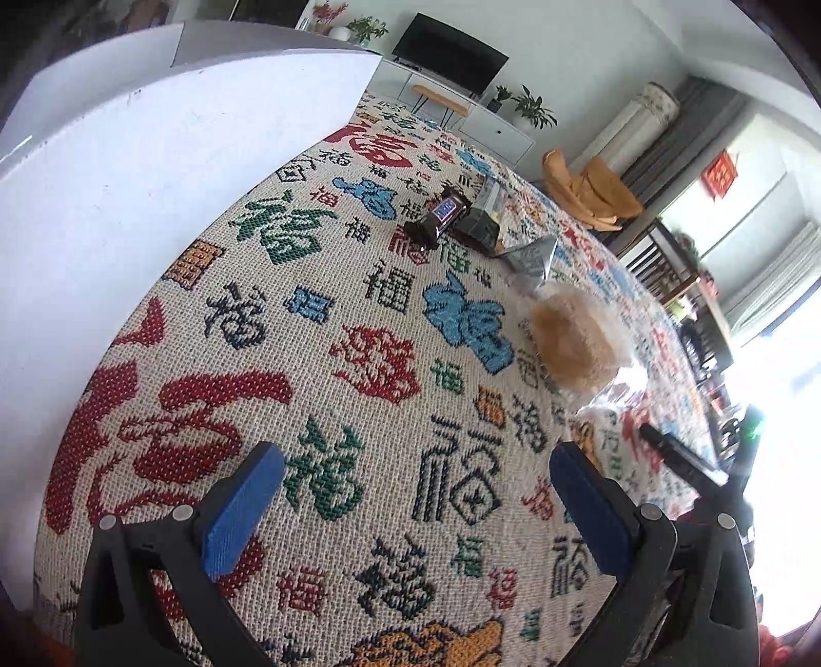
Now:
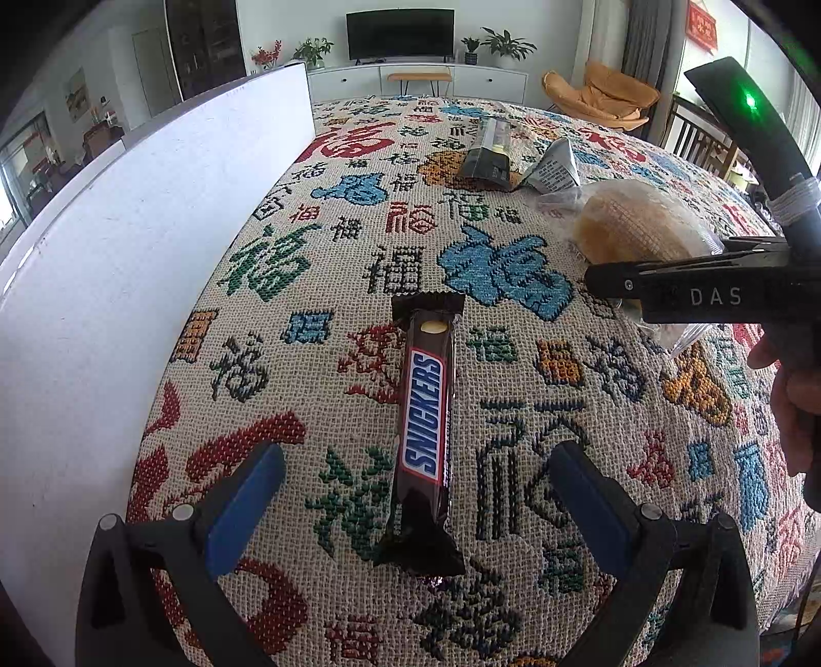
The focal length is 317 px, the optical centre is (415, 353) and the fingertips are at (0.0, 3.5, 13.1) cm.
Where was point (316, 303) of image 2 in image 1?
[321, 287]
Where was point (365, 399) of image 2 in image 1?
[347, 384]
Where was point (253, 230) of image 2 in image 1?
[274, 187]
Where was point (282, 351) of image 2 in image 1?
[283, 317]
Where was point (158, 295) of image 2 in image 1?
[183, 211]
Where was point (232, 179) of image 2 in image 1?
[279, 133]
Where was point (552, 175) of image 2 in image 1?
[530, 260]
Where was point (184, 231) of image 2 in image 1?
[231, 162]
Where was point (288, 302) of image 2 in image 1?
[296, 274]
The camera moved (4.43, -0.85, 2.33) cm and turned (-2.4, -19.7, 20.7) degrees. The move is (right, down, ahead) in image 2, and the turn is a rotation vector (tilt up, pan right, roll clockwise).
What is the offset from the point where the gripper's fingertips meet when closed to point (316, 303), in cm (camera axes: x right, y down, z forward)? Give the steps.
Same point in image 1: (321, 287)
Lens distortion: small
Without the rotation = (321, 287) rotated by (2.4, 19.7, -20.7) degrees = (411, 294)
Disparity in x = 411 − 316 = 95 px
Pixels from centre = 411 − 415 = -4 px
Depth = (focal length × move right − pixels from centre × move ahead) ÷ disparity = (317 × 4.43 − (-4) × 2.33) ÷ 95 = (1404.31 − (-9.32)) ÷ 95 = 1413.63 ÷ 95 = 14.9 cm
Right of the camera ≈ -4.8 cm
Down from the camera ≈ -2.4 cm
From the fingertips = (right, down, depth) − fingertips = (-4.8, -2.4, 14.9) − (0.0, 3.5, 13.1) = (-4.8, -5.9, 1.8) cm
Between the fingers? no
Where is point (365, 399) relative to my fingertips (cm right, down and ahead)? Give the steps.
Same point in image 1: (347, 384)
Lens distortion: small
Without the rotation = (347, 384) rotated by (2.4, 19.7, -20.7) degrees = (468, 373)
Disparity in x = 468 − 365 = 103 px
Pixels from centre = 468 − 415 = 53 px
Depth = (focal length × move right − pixels from centre × move ahead) ÷ disparity = (317 × 4.43 − 53 × 2.33) ÷ 103 = (1404.31 − 123.49) ÷ 103 = 1280.82 ÷ 103 = 12.4 cm
Right of the camera = (x − centre x) × depth ÷ focal length = (365 − 415) × 12.4 ÷ 317 = -2.0 cm
Down from the camera = (y − centre y) × depth ÷ focal length = (399 − 353) × 12.4 ÷ 317 = 1.8 cm
From the fingertips = (right, down, depth) − fingertips = (-2.0, 1.8, 12.4) − (0.0, 3.5, 13.1) = (-2.0, -1.7, -0.7) cm
Between the fingers? maybe
